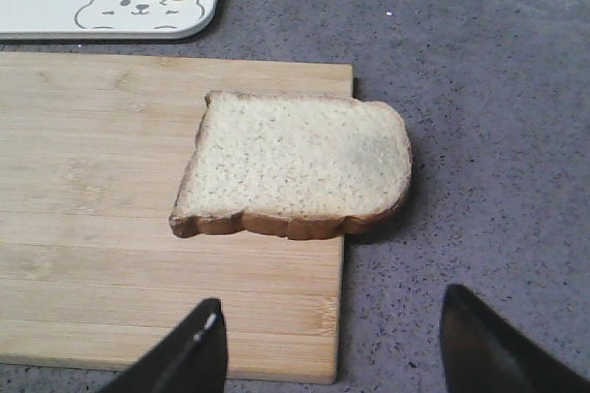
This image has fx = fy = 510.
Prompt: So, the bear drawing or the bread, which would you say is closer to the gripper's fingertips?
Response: bread

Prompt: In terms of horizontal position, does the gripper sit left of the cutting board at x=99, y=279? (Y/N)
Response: N

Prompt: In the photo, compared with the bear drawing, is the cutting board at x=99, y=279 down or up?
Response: down

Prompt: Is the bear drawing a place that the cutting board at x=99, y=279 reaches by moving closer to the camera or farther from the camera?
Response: farther

